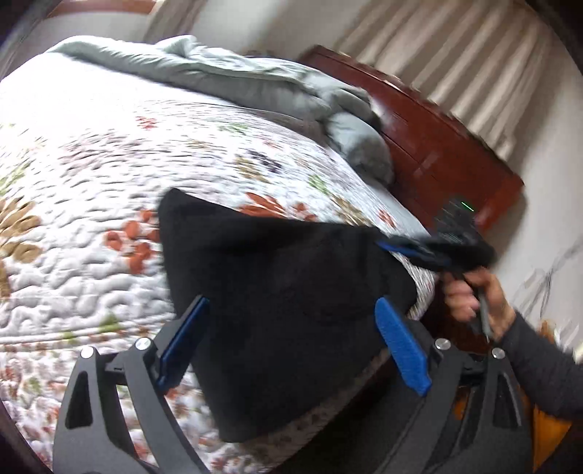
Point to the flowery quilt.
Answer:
(91, 175)

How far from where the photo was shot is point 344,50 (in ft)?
3.67

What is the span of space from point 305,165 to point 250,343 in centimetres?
49.8

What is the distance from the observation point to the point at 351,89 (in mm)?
935

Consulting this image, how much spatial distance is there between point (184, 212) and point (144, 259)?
60mm

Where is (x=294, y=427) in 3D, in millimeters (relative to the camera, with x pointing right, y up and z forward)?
(1, -163, 143)

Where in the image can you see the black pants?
(277,299)

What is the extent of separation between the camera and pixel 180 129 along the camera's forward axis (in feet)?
1.26

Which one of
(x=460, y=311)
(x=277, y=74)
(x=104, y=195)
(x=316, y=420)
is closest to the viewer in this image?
(x=316, y=420)

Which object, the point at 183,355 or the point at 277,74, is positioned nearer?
the point at 183,355

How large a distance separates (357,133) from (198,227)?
81.7 centimetres

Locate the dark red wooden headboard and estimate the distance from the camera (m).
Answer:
[437, 146], 0.902 m

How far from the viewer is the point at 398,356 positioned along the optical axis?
82 millimetres

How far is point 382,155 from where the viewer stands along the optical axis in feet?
3.02

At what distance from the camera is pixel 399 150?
1029mm

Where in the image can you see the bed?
(73,255)

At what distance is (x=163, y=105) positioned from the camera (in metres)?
0.45

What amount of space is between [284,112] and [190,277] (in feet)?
2.63

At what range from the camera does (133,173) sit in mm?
235

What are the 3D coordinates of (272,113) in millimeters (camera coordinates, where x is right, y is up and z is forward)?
(-79, 477, 751)

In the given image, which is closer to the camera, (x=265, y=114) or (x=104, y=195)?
(x=104, y=195)

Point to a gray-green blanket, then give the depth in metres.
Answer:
(237, 80), 0.696 metres
